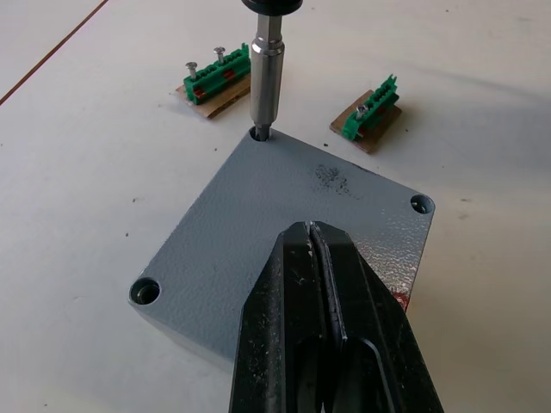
Is the lid seen at (245, 219) nearer the camera than point (91, 122) is? Write 1 for yes and 0 for no. Answer: 1
Is point (190, 397) nearer the camera than point (273, 212) is? Write 1 for yes and 0 for no. Answer: 0
Is point (269, 181) nearer the camera than point (154, 83) is? Write 1 for yes and 0 for no. Answer: 1
Is point (231, 305) nearer the camera than point (25, 175) is? Write 1 for yes and 0 for no. Answer: 1
Estimate, in the real 3D scene, the distance from point (25, 175) to point (154, 83). [metres] Round it. Answer: about 0.09 meters
